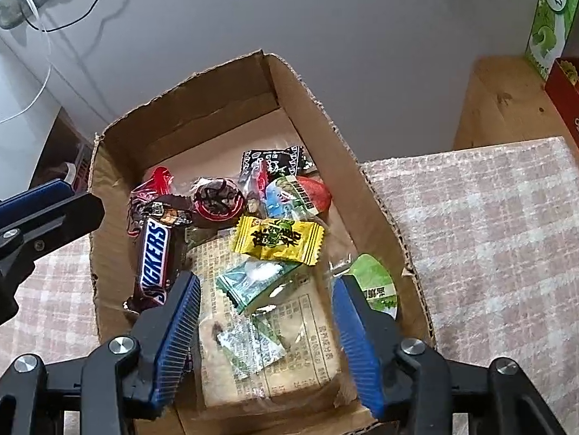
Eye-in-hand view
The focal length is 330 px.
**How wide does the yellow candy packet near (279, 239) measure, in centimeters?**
The yellow candy packet near (279, 239): about 2.3 centimeters.

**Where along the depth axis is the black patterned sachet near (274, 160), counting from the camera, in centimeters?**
25.0 centimeters, roughly.

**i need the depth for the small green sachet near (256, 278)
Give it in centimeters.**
I'd say 17.1 centimeters.

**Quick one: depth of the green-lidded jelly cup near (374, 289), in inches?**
It's roughly 6.7 inches from the lens.

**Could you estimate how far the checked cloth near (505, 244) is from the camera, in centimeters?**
It's about 18.7 centimeters away.

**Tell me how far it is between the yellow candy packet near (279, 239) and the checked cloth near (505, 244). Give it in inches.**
Estimated: 6.4 inches.

